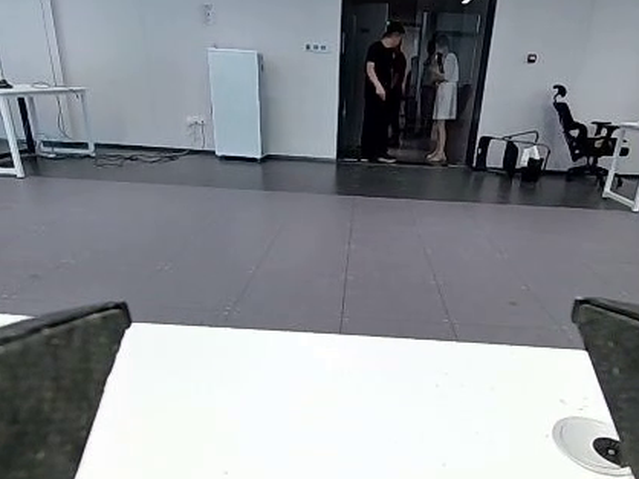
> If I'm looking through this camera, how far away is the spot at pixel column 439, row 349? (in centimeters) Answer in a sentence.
Looking through the camera, the spot at pixel column 439, row 349 is about 44.3 cm away.
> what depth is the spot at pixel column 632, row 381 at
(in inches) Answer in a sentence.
From the lens, the spot at pixel column 632, row 381 is about 2.7 in away.
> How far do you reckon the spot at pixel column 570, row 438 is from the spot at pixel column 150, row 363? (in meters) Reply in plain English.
Straight-line distance, the spot at pixel column 570, row 438 to the spot at pixel column 150, row 363: 0.357 m.
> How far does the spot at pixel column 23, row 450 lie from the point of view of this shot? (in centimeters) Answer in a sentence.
The spot at pixel column 23, row 450 appears at a camera distance of 7.1 cm.
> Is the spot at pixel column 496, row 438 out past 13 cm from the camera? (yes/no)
Yes.
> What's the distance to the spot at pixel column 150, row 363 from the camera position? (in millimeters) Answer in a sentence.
The spot at pixel column 150, row 363 sits 423 mm from the camera.
